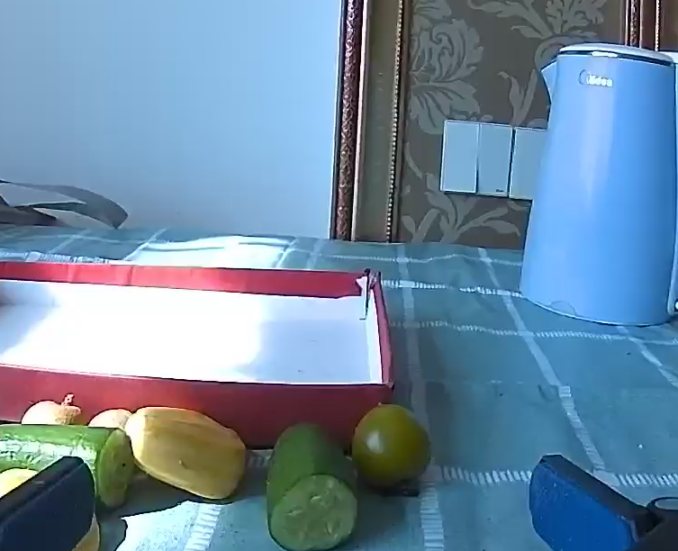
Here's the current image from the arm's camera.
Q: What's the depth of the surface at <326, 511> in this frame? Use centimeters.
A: Approximately 23.7 centimeters.
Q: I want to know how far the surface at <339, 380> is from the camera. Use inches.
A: Approximately 15.3 inches.
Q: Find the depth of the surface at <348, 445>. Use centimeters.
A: Approximately 30.7 centimeters.
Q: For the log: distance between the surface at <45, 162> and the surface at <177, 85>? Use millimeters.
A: Approximately 232 millimeters.
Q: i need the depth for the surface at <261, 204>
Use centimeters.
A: Approximately 88.9 centimeters.
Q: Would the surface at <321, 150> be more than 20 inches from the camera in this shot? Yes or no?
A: Yes.
